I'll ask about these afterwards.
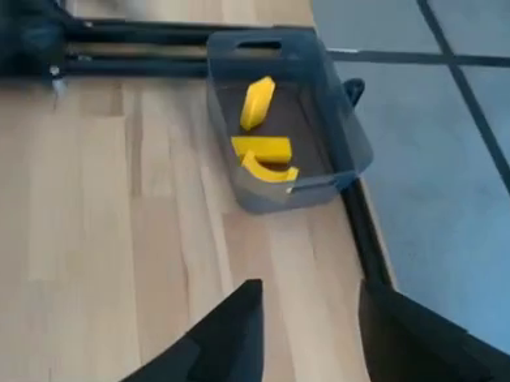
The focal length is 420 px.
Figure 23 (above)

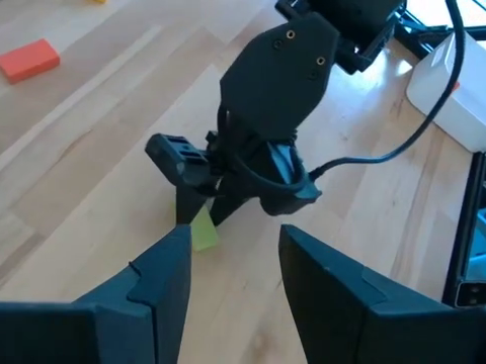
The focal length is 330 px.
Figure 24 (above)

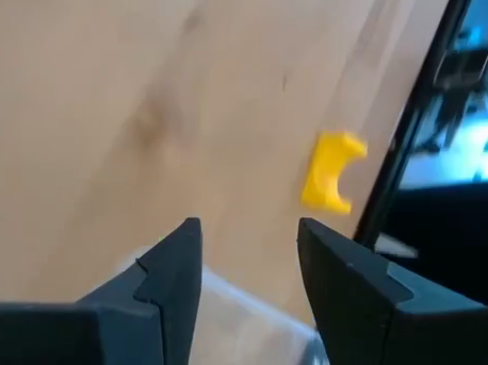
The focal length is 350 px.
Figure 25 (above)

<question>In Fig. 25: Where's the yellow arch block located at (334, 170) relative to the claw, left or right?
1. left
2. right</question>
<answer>2</answer>
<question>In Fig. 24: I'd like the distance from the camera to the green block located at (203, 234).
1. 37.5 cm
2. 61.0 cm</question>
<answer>1</answer>
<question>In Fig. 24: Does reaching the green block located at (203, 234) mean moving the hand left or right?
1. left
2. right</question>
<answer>1</answer>
